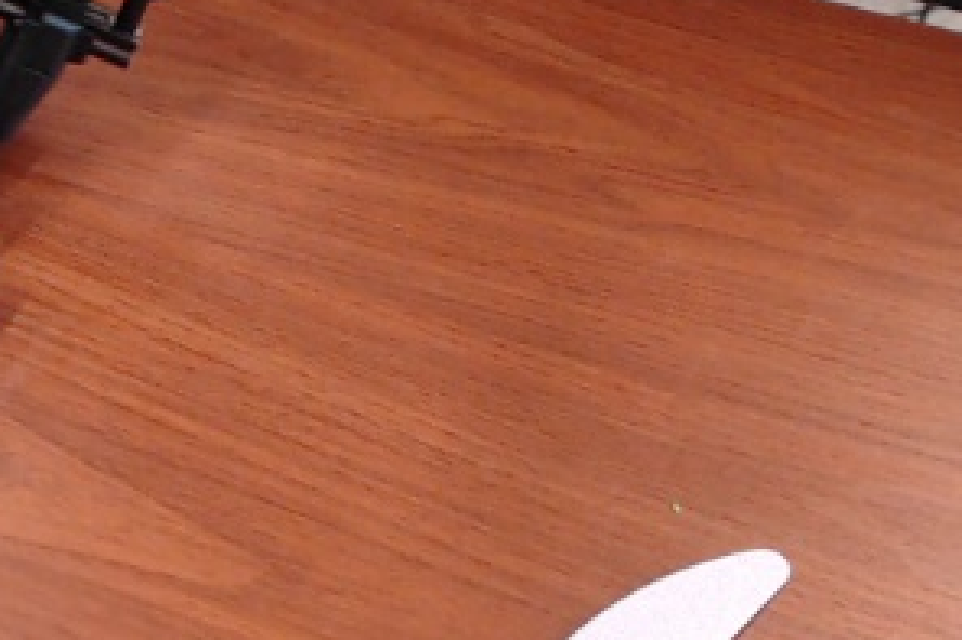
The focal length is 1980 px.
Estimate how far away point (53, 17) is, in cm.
51.8
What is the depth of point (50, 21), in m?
0.52
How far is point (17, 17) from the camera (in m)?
0.52
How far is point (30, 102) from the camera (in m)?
0.54
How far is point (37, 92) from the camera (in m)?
0.54
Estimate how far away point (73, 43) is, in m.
0.52
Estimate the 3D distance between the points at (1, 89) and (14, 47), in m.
0.01
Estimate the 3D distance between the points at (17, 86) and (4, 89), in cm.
0.4
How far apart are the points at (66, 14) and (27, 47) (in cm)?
1.4
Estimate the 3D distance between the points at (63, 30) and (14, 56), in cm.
1.7
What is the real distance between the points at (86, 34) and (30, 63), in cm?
1.7
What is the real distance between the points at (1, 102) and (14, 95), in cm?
0.5
